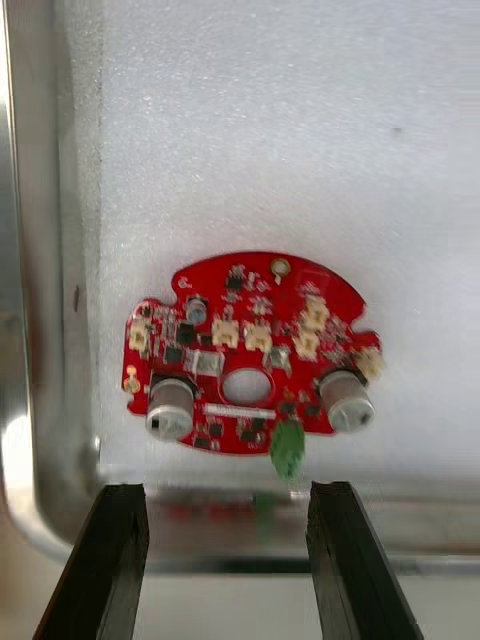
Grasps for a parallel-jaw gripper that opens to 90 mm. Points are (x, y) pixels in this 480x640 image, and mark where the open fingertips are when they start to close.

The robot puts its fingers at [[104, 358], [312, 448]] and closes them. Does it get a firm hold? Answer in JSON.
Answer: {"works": true}

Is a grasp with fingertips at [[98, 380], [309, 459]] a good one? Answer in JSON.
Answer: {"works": true}

